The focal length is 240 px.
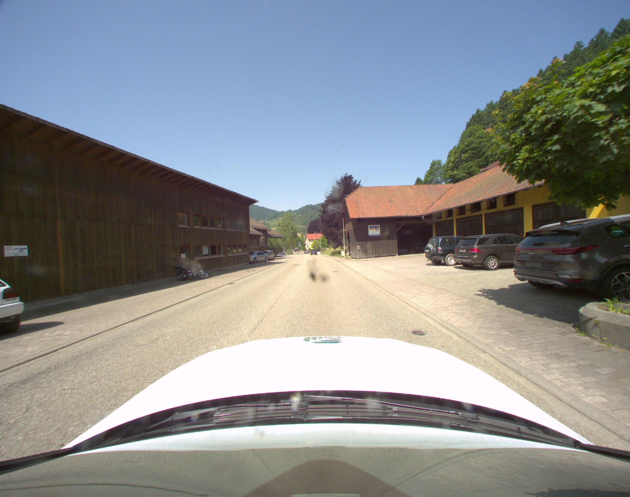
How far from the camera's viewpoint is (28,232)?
9109 mm

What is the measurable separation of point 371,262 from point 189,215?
607 inches

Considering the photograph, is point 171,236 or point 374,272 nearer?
point 374,272

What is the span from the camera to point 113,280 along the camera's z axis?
12.2 meters

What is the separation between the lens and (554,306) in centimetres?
475

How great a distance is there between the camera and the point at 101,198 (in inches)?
460

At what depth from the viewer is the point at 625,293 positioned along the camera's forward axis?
3690 millimetres

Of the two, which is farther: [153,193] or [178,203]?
[178,203]

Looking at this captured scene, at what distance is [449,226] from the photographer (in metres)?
23.9

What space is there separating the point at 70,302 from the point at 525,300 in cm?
1587

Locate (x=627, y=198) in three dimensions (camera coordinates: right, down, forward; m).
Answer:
(14.35, -2.24, 10.98)

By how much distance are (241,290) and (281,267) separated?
11.6 m

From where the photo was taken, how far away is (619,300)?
11.7 ft

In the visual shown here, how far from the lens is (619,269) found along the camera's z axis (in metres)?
4.41

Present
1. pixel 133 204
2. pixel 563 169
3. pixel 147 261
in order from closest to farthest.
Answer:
1. pixel 563 169
2. pixel 133 204
3. pixel 147 261

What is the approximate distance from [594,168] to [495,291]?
4257 mm

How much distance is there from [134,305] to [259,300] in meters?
3.90

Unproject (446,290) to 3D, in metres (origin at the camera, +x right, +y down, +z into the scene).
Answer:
(3.88, 1.30, 7.20)

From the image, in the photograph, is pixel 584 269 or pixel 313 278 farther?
pixel 313 278

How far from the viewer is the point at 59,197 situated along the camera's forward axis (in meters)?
10.0

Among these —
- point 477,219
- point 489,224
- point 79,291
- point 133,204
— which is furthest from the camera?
point 477,219

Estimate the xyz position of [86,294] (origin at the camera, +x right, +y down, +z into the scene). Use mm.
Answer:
(-10932, 2212, 11045)

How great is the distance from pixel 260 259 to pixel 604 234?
91.2ft
